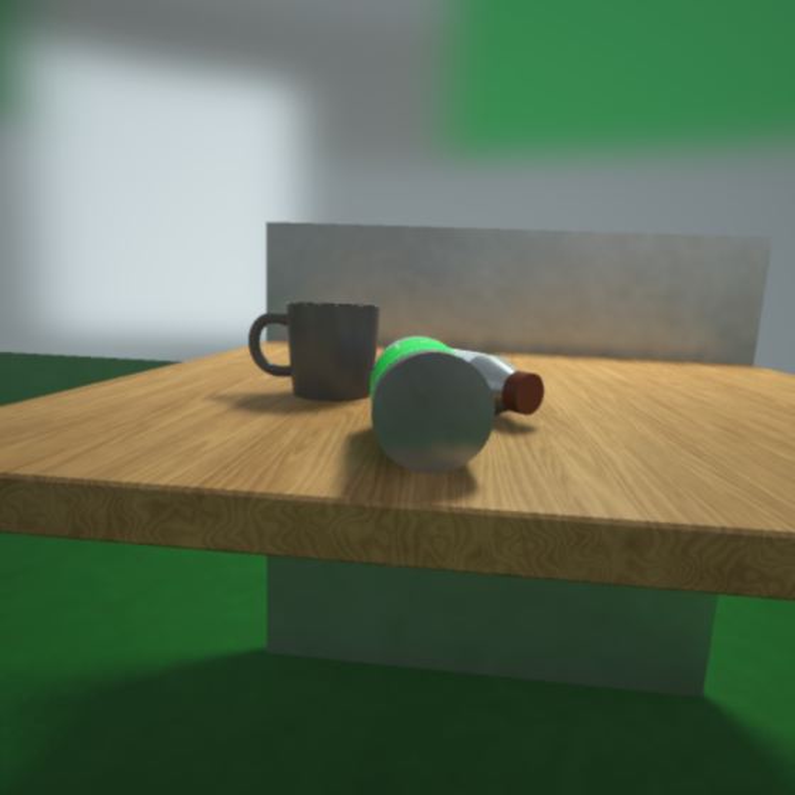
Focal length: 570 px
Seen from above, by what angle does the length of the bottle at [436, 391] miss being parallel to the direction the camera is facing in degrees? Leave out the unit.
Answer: 3
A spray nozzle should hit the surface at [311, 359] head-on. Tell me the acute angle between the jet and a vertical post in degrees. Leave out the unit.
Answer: 85
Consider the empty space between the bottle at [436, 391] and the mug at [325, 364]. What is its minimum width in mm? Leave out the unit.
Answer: 52
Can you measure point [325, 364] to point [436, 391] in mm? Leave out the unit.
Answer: 194
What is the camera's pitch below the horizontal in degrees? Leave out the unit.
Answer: 10
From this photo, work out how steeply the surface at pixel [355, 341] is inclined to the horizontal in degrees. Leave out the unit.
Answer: 87
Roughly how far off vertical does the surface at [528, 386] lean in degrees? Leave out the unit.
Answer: 1
